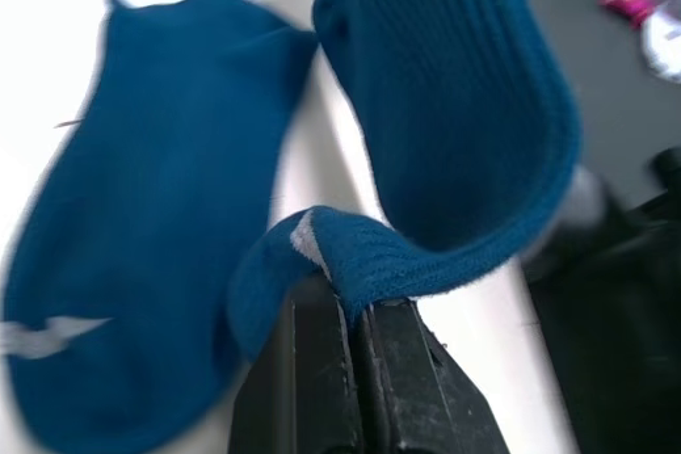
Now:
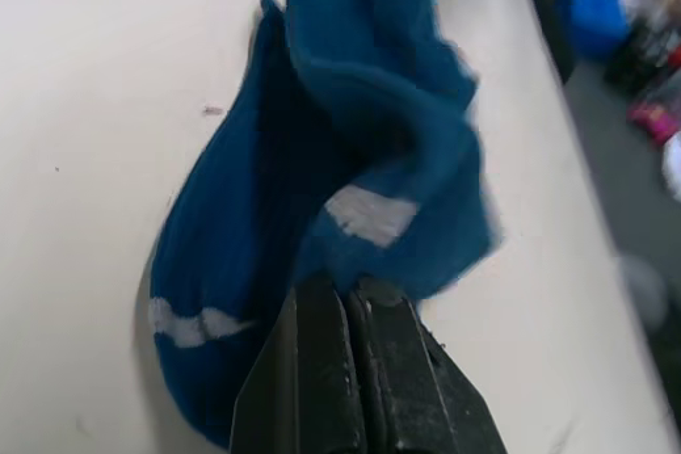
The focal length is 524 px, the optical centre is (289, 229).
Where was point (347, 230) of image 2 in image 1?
moved
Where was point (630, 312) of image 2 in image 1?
hidden
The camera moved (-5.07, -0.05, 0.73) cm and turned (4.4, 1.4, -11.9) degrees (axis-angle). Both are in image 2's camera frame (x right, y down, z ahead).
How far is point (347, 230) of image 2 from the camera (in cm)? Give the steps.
Same point in image 1: it moved, so can't triangulate
Estimated depth ≈ 10.2 cm
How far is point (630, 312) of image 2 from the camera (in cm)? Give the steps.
Same point in image 1: hidden, so can't triangulate
Estimated depth ≈ 18.2 cm
